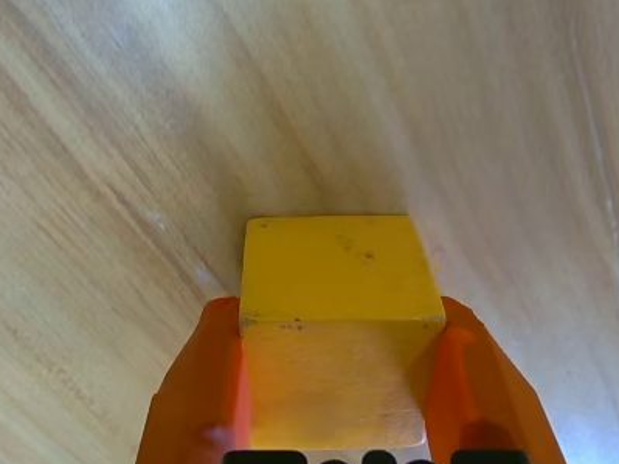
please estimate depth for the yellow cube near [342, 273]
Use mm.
129 millimetres
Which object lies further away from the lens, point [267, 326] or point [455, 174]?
point [455, 174]
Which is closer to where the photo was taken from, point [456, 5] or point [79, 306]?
point [456, 5]
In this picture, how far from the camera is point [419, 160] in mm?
142 millimetres
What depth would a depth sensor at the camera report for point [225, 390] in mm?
107 millimetres
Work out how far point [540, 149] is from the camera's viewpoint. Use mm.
142 millimetres
